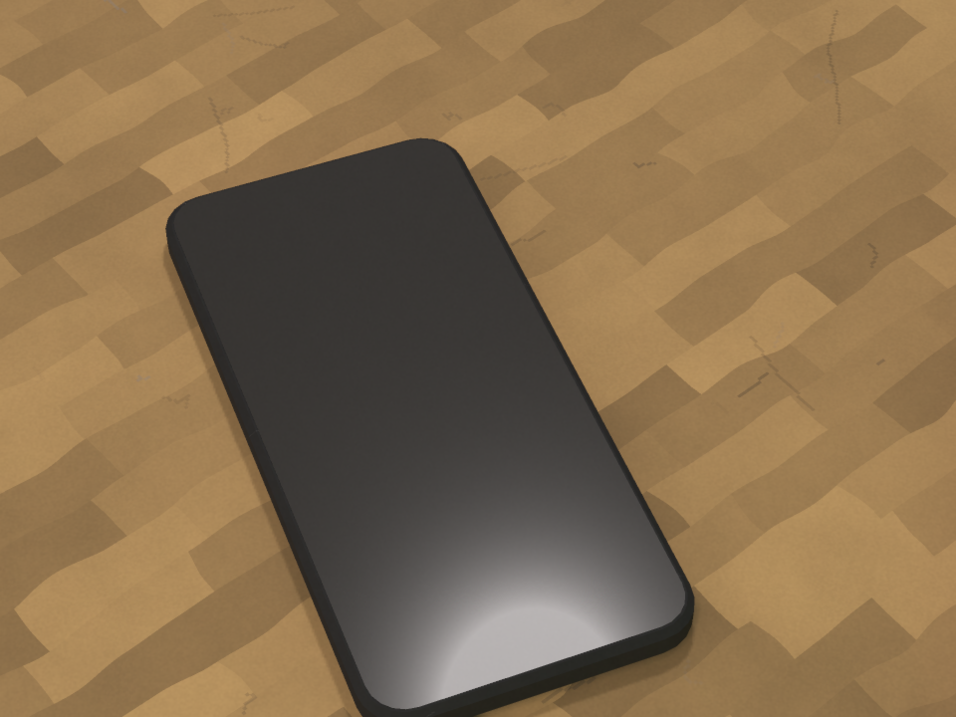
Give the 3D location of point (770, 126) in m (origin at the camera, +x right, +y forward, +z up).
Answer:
(0.070, 0.568, 0.055)

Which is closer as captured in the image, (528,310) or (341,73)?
(528,310)

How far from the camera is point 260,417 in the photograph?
0.500 m

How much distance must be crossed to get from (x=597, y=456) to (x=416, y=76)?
0.128 meters

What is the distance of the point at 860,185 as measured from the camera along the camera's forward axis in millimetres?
556

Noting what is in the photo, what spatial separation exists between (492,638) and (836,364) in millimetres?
108

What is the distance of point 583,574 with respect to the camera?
0.476 metres

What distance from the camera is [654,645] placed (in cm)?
46.9

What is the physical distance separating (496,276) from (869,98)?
112 mm

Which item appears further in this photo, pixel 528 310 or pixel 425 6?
pixel 425 6

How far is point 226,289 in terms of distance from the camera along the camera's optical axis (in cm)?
52.3

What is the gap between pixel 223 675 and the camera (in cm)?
47.0

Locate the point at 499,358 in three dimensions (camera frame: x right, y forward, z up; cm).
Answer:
(0.5, 51.1, 0.0)

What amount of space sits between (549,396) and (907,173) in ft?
0.373

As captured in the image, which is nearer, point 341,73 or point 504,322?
point 504,322

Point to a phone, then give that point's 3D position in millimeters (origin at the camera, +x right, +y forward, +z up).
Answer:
[424, 435], at (-11, 498, -16)

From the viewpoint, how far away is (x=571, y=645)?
0.465 m

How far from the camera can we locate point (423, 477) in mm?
491
